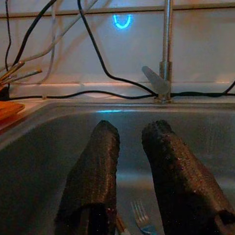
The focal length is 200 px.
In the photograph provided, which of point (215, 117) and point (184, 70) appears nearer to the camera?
point (215, 117)

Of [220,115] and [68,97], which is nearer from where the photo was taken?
[220,115]

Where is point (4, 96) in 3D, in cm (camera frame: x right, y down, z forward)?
(-29.0, -5.4, 49.9)

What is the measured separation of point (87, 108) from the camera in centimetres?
42.0

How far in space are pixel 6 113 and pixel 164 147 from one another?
0.343m

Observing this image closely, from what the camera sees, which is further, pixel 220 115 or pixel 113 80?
pixel 113 80

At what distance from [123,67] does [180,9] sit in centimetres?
17.7

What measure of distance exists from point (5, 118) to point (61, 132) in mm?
102

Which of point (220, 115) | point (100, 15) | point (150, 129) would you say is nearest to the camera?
point (150, 129)

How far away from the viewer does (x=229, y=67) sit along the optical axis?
1.481 feet

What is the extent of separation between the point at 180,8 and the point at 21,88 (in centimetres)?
43.3

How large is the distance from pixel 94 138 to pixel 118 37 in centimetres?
41.5

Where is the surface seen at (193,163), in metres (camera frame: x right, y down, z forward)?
(0.026, 0.016, 0.067)

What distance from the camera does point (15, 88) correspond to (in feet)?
1.690

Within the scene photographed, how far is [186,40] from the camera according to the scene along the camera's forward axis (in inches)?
17.38

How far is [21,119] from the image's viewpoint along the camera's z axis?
1.177 feet

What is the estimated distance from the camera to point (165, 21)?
0.391 m

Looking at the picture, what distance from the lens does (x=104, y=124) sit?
9.5cm

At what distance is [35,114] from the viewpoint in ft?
1.269

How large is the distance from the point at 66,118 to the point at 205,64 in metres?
0.342

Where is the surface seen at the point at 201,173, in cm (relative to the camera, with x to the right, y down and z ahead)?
(2.7, 1.8, 6.4)

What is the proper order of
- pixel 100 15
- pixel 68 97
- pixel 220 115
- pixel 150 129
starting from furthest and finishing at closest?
pixel 68 97, pixel 100 15, pixel 220 115, pixel 150 129

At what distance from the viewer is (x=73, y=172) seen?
0.221 ft
